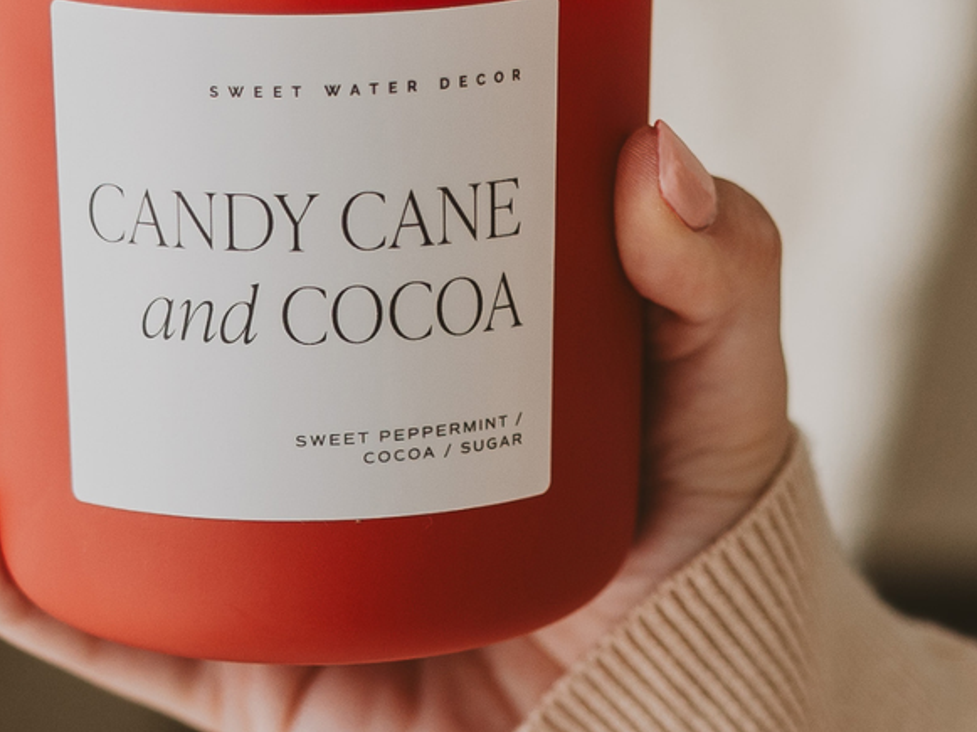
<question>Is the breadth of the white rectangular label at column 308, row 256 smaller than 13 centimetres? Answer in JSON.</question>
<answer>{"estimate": true}</answer>
